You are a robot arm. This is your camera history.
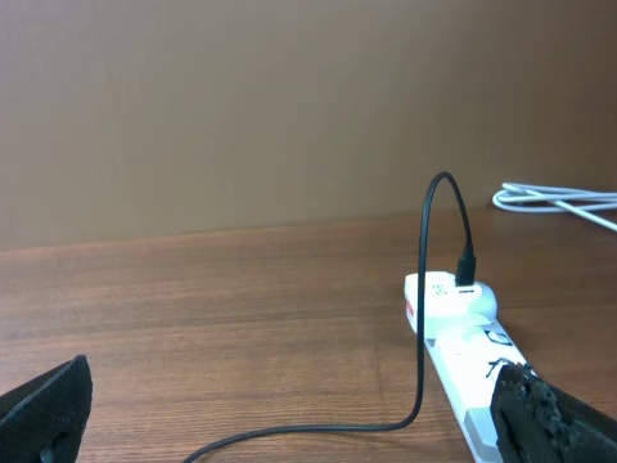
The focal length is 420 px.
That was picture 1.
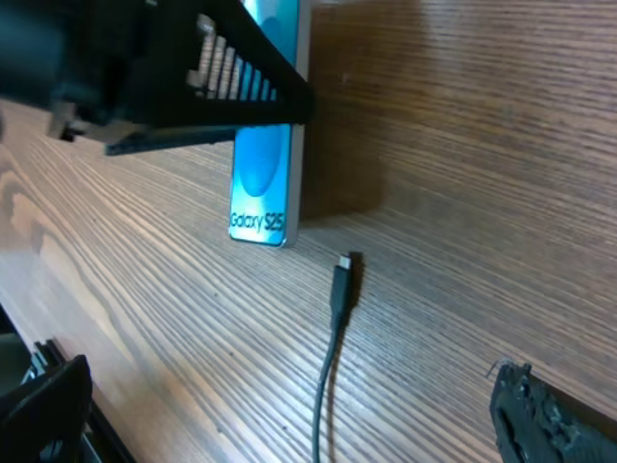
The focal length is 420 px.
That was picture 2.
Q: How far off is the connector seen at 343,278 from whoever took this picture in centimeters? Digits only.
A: 22.1
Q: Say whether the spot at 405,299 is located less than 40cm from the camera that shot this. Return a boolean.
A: true
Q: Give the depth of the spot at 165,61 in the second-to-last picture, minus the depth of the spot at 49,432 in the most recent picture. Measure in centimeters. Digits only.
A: 44.9
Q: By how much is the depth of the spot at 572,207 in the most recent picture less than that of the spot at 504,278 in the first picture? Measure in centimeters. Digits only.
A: 30.3
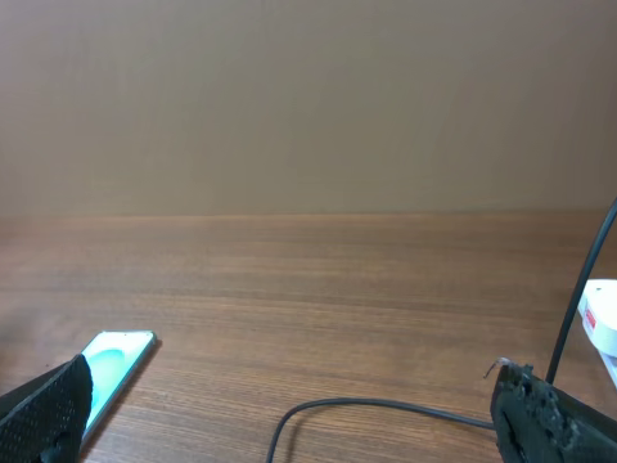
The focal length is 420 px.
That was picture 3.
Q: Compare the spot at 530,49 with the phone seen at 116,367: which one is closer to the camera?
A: phone seen at 116,367
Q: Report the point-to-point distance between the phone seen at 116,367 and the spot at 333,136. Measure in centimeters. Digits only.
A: 40.1
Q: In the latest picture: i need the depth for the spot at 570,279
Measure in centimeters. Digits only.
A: 42.9
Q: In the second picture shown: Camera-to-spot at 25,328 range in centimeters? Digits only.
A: 56.2
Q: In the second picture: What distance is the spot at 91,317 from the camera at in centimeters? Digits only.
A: 42.6
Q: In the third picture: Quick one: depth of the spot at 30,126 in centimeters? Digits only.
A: 70.1
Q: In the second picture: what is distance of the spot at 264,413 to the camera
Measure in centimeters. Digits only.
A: 27.0
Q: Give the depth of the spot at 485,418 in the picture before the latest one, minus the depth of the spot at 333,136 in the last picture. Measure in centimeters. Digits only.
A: -41.0
